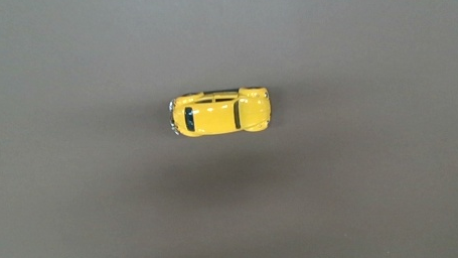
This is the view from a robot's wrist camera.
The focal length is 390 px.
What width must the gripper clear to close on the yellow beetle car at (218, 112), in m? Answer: Approximately 0.045 metres.
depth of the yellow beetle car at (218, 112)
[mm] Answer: Approximately 405 millimetres.
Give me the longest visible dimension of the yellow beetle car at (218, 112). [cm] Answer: Around 10.7 centimetres long.
